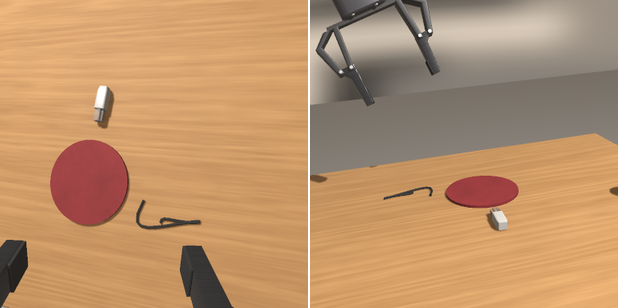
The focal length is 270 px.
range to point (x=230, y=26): 312 mm
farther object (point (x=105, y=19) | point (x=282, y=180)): point (x=105, y=19)
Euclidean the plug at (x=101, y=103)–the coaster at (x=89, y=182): 97 mm
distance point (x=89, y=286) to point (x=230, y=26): 343 mm
